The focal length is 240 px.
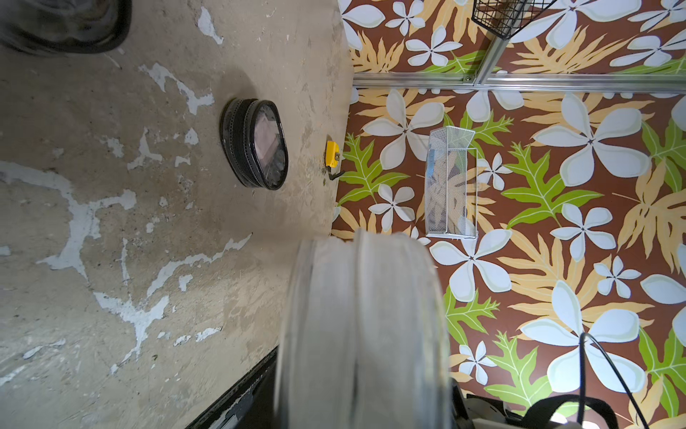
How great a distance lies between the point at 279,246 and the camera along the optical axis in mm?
415

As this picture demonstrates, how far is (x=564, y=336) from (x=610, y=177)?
42.0 centimetres

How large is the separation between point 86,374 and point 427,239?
0.716 metres

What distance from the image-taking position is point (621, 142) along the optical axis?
65.7cm

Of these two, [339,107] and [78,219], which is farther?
[339,107]

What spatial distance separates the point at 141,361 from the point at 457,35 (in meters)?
0.822

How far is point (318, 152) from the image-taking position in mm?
539

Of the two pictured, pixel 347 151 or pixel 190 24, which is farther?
pixel 347 151

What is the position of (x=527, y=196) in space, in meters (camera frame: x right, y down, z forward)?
(0.533, -0.042, 0.686)

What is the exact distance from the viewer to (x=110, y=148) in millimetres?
161

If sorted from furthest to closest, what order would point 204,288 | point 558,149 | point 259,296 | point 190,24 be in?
point 558,149 → point 259,296 → point 204,288 → point 190,24

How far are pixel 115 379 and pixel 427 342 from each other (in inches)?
9.77

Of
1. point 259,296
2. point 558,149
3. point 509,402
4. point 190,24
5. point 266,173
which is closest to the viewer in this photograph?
point 190,24

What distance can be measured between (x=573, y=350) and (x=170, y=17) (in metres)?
0.978

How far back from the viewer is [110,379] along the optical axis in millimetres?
180

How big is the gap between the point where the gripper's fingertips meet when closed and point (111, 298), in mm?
183

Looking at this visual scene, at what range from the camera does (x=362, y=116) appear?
0.832 m

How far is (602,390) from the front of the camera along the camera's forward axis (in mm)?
598

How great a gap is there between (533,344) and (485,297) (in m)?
0.155

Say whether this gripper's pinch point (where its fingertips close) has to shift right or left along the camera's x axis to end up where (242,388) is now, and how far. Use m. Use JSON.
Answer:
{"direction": "left", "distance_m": 0.028}

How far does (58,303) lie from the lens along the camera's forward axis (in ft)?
0.476

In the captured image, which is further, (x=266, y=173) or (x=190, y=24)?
(x=266, y=173)

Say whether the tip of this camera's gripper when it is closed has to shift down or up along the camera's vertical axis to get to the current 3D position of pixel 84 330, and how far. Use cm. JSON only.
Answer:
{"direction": "down", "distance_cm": 2.3}

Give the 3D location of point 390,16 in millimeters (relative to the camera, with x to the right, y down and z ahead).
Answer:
(122, -449, 589)

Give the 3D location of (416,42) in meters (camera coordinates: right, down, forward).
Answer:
(0.205, -0.433, 0.655)

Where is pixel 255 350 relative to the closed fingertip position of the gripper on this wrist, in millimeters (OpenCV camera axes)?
(-136, 157, 288)

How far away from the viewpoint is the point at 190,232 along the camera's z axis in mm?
232
